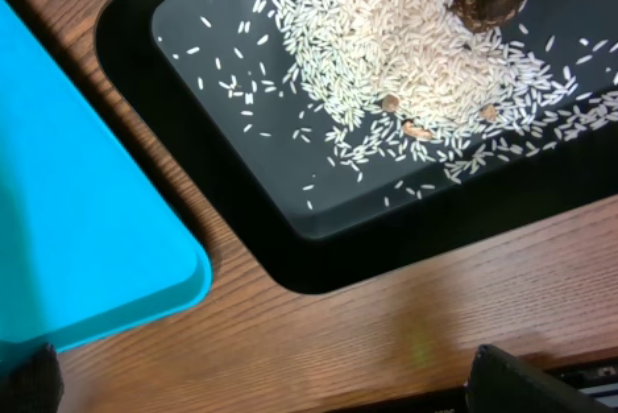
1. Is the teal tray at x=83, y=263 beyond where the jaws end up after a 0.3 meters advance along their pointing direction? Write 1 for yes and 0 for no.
0
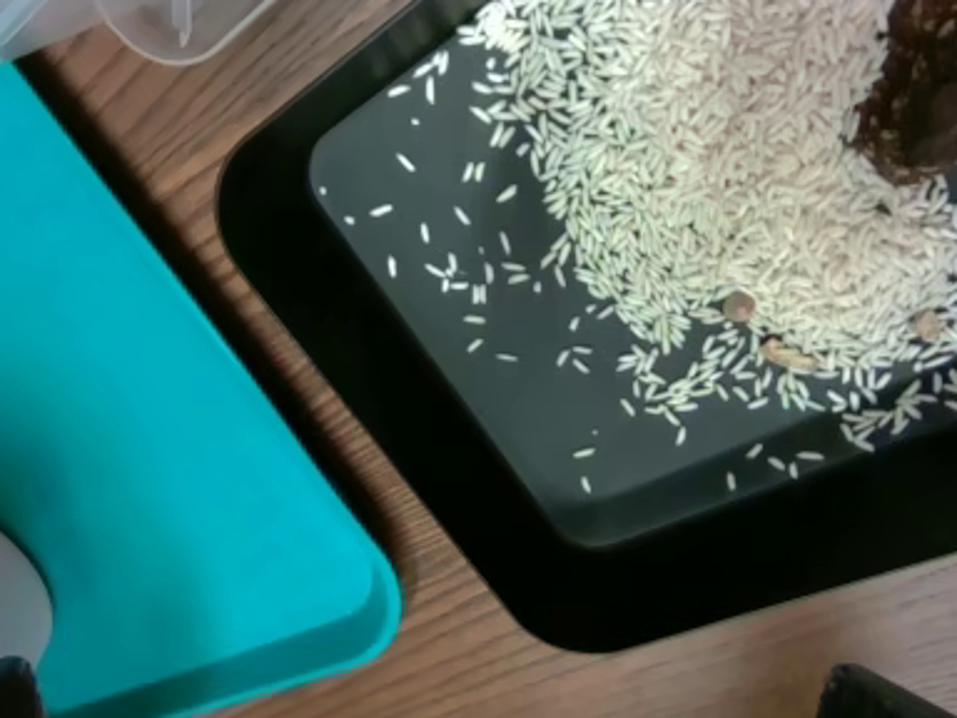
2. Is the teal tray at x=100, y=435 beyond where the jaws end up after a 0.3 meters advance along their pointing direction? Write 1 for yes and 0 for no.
0
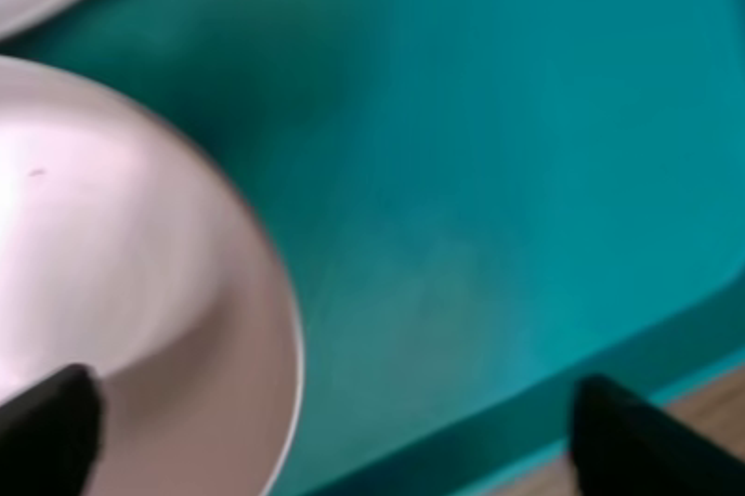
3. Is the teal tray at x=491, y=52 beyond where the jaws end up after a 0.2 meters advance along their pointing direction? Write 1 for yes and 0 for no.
0
